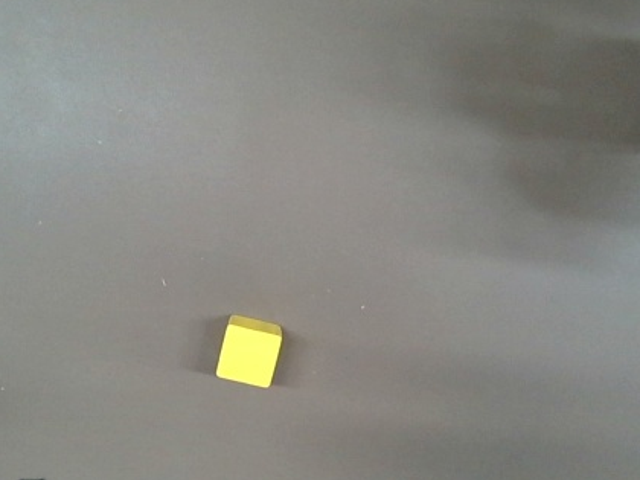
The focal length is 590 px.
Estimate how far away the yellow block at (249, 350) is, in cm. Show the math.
True span: about 5.3 cm
Edge pixels: (222, 344), (279, 358)
Span in pixels = sqrt((279 - 222)^2 + (358 - 344)^2) = 59 px
Depth = focal length * true span / span in pixels = 590 * 5.3 / 59 = 53.0 cm
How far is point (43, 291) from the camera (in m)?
0.57
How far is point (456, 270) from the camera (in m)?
0.56
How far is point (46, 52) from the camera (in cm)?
53.5
